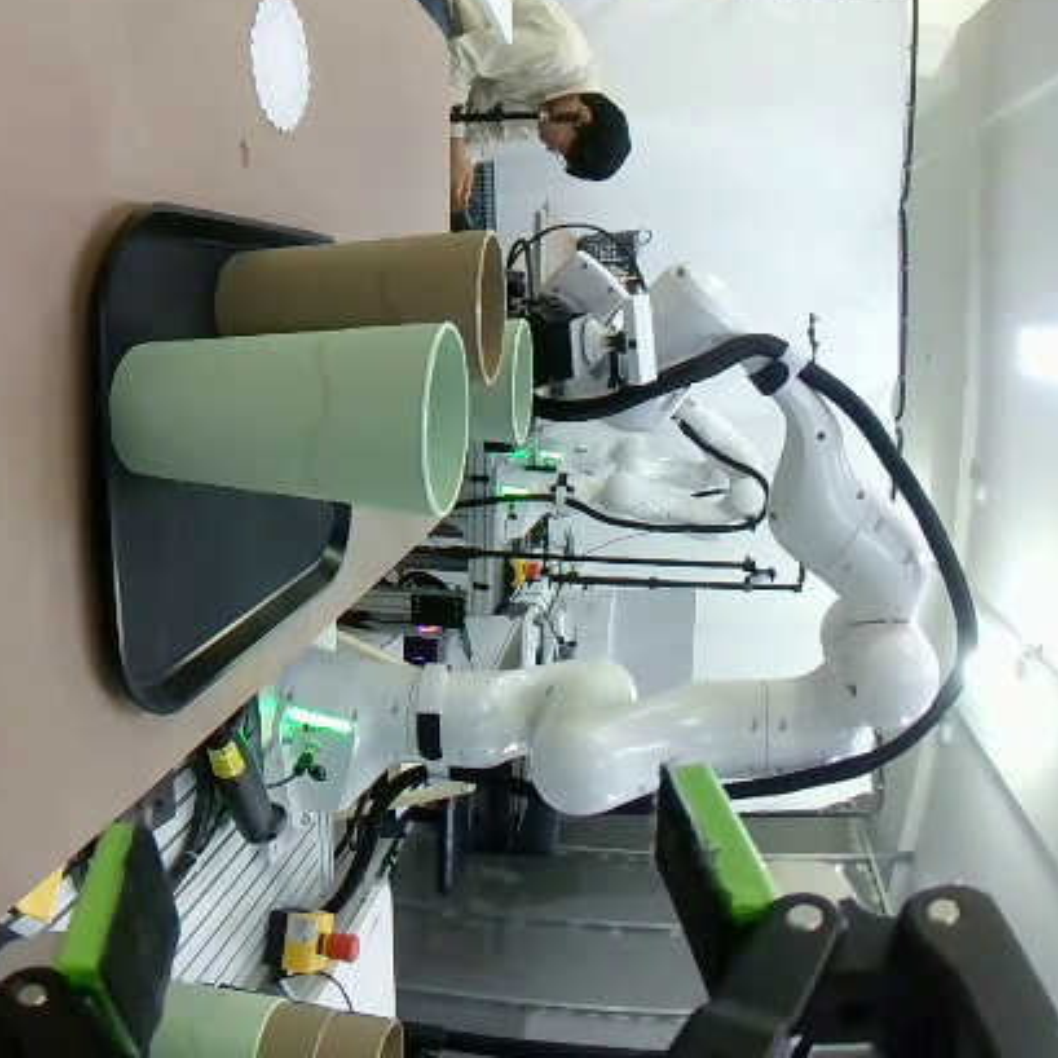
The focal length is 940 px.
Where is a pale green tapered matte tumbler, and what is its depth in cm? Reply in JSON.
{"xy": [334, 412], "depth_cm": 37.2}
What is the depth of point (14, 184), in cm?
33.8
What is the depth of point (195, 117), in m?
0.49
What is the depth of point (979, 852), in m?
2.99
